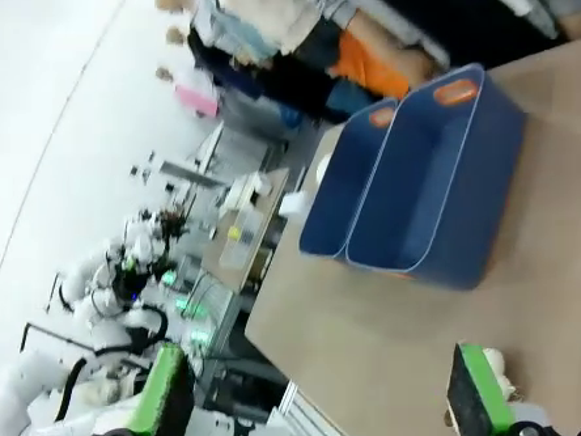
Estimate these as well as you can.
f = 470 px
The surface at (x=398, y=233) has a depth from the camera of 0.7 meters.
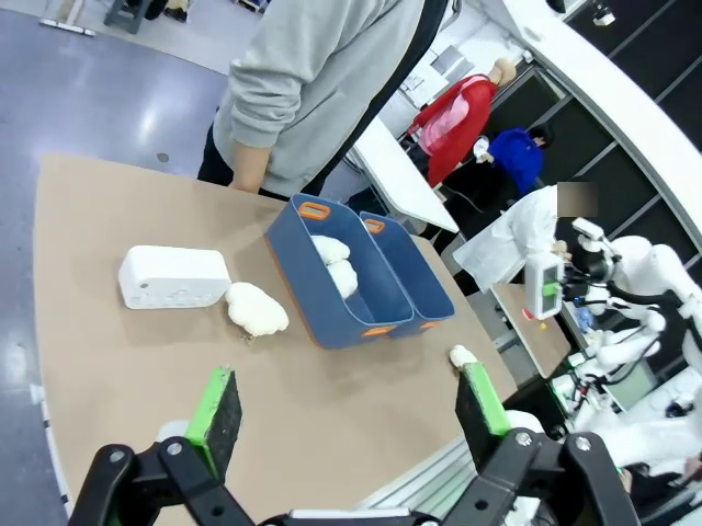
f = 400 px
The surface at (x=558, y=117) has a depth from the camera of 4.5 meters.
